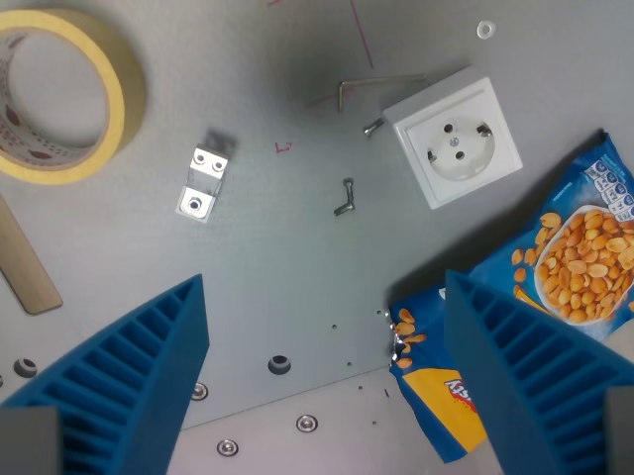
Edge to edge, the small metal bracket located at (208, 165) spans 2.2 centimetres.
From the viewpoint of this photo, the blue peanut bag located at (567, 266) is 41.3 centimetres away.
